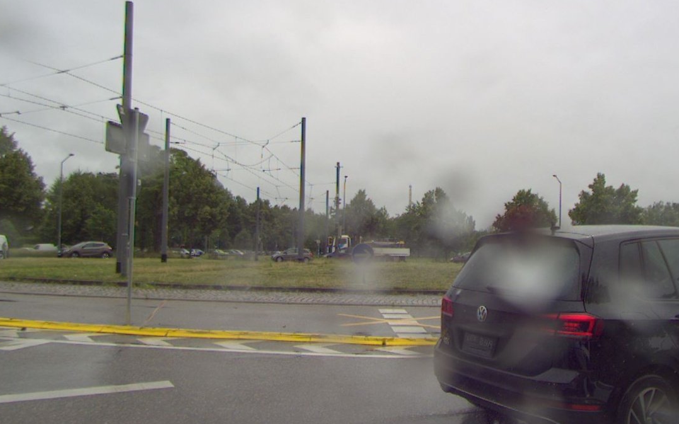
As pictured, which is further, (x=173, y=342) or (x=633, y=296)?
(x=173, y=342)

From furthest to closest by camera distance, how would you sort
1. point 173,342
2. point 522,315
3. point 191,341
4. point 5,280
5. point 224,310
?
point 5,280 → point 224,310 → point 191,341 → point 173,342 → point 522,315

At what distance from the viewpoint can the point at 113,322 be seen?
8.74m

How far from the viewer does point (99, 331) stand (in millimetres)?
8604

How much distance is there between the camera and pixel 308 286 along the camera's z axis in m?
14.7

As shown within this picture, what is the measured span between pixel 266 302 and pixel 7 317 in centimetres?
448

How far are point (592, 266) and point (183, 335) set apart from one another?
236 inches

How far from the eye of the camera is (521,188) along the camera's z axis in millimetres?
73432

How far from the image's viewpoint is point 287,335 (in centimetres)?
844

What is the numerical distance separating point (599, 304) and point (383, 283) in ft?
37.2

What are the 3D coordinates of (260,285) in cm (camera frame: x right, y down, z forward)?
(-184, 168, 1469)

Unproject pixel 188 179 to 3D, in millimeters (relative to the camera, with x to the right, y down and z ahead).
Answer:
(-17295, -3487, 72591)

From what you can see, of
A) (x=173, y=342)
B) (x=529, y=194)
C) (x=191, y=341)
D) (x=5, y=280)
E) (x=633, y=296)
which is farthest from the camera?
(x=529, y=194)

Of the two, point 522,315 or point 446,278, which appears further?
point 446,278

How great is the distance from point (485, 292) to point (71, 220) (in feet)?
250

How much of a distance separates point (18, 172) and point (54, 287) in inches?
2069

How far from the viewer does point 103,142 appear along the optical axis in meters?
16.5

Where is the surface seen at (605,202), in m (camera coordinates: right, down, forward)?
(28.57, -0.99, 65.26)

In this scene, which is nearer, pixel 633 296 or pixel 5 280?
pixel 633 296

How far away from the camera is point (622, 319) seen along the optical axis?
3.93 m

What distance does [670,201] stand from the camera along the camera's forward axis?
20813 mm

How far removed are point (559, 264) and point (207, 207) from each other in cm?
7023

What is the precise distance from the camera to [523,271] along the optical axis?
12.6ft
